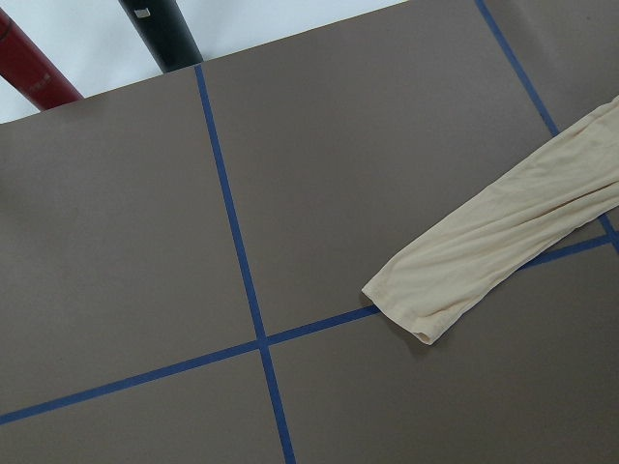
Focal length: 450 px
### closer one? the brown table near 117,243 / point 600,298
Point 600,298.

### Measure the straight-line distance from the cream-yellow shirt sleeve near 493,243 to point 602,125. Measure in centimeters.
About 19.3 centimeters.

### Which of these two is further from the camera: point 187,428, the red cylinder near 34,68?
The red cylinder near 34,68.

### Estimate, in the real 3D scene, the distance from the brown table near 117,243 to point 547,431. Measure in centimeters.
About 50.1 centimeters.

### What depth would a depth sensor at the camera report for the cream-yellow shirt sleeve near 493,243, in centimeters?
About 48.3 centimeters.

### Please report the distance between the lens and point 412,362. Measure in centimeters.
About 45.9 centimeters.

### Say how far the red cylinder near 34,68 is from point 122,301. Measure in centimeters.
About 34.8 centimeters.

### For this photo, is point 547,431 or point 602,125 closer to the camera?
Point 547,431.

